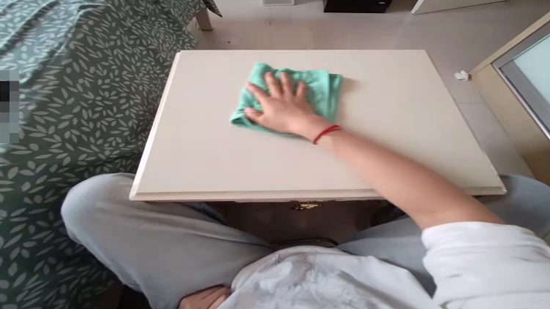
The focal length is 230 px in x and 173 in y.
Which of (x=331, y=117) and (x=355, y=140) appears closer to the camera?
(x=355, y=140)

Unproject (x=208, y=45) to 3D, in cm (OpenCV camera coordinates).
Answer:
(-39.1, -84.4, 124.9)

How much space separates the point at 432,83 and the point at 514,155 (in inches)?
45.49

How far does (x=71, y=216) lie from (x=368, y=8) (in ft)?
6.054

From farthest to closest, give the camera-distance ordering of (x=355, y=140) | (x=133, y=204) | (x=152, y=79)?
1. (x=152, y=79)
2. (x=133, y=204)
3. (x=355, y=140)

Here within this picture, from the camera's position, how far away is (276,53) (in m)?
0.466

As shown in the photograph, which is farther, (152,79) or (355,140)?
(152,79)

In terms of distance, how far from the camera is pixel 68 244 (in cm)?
42.2

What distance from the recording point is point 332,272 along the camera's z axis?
1.260 ft

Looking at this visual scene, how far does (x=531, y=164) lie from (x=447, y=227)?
1344 mm

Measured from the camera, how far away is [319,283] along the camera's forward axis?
1.141ft

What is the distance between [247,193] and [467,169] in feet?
1.118

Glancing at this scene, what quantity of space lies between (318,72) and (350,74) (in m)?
0.070

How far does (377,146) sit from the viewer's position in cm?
28.9

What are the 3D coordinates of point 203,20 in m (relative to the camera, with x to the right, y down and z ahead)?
(-0.402, -0.989, 1.166)

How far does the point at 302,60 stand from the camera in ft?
1.453

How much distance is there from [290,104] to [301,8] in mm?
1489

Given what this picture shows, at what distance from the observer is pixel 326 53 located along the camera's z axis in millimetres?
459

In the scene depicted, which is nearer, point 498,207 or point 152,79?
point 498,207

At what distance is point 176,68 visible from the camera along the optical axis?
43.8 centimetres

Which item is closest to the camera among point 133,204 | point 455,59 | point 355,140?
point 355,140

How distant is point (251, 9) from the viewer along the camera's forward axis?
1.275 meters

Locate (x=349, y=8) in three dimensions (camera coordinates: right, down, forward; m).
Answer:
(0.469, -1.211, 1.277)
